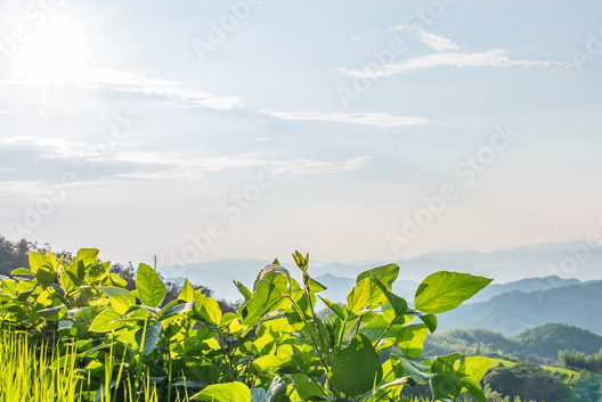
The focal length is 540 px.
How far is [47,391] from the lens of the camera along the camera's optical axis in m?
1.43

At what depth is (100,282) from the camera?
2884 millimetres

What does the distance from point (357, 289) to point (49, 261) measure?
278cm

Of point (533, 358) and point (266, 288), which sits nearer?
point (266, 288)

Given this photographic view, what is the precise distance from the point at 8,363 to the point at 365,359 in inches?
75.7

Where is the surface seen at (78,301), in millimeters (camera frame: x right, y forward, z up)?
(-1251, 3072, -577)

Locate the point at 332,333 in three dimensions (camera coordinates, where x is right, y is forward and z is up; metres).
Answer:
(0.07, 1.16, -0.29)

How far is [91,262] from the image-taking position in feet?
10.4

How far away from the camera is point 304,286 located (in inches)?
46.7

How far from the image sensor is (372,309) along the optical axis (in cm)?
123

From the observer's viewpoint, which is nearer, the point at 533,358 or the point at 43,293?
the point at 43,293

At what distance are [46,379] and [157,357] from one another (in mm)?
456

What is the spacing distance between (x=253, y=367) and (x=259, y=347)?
64 millimetres

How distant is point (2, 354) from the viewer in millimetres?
2632

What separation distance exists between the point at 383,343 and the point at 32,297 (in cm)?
286

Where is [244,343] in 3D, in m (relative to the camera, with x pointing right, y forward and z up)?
(-0.15, 1.45, -0.39)

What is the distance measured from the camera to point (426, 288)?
1.10 meters

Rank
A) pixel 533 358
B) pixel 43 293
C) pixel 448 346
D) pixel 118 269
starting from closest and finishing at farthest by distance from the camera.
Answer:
pixel 43 293, pixel 118 269, pixel 448 346, pixel 533 358

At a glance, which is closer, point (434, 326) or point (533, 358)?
point (434, 326)

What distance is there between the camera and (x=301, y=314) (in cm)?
115

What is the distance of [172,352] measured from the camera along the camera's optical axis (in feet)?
5.18

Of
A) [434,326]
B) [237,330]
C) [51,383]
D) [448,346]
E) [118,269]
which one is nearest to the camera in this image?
[434,326]

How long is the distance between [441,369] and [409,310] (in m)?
0.15
